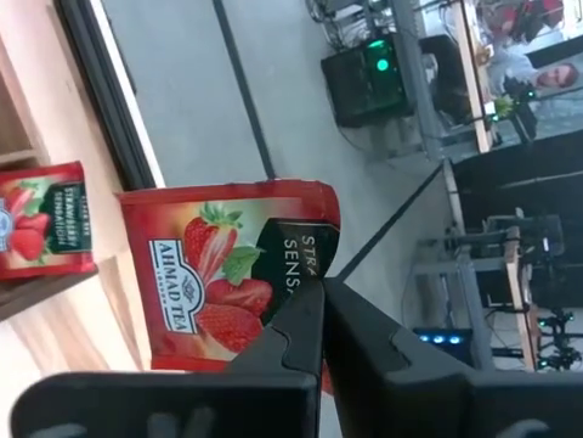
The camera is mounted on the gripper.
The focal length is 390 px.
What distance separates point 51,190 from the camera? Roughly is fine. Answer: About 0.2 m.
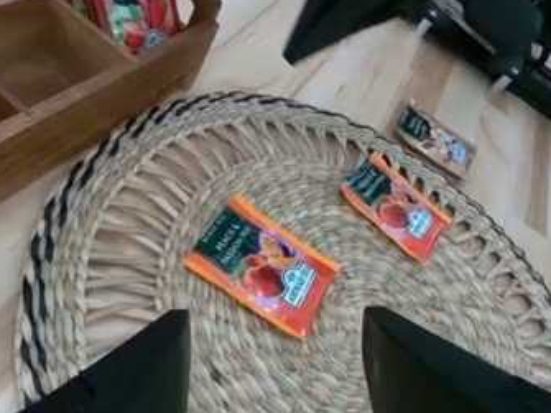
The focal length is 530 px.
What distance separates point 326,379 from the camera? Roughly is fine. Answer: About 0.3 m.
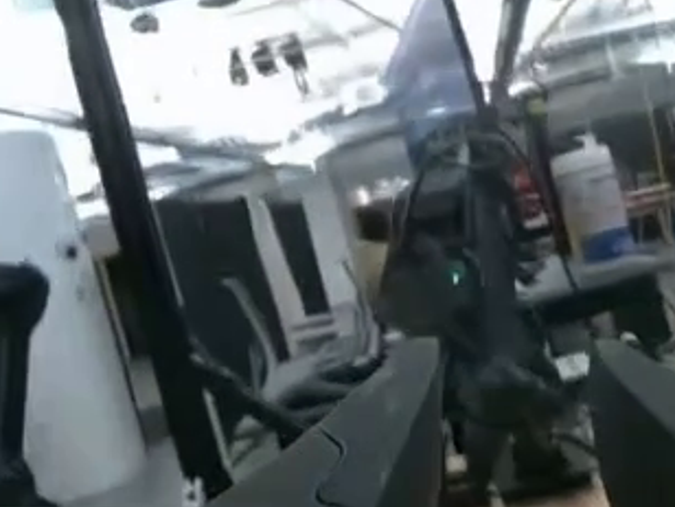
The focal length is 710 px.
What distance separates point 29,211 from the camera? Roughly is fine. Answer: About 4.1 m.
